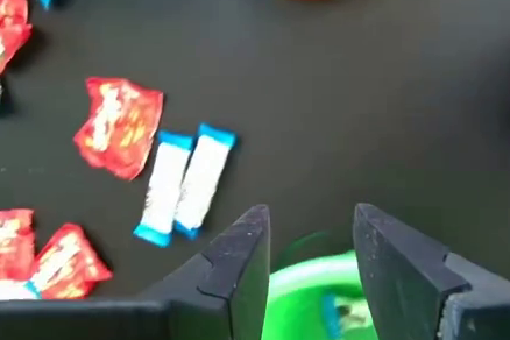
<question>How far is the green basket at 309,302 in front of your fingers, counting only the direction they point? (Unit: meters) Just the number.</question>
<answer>0.128</answer>
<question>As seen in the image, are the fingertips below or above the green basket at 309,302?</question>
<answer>above</answer>
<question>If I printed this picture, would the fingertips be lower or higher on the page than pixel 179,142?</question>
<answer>lower</answer>
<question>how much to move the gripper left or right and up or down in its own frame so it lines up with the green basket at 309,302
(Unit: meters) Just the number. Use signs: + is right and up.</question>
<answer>0.009, -0.145</answer>
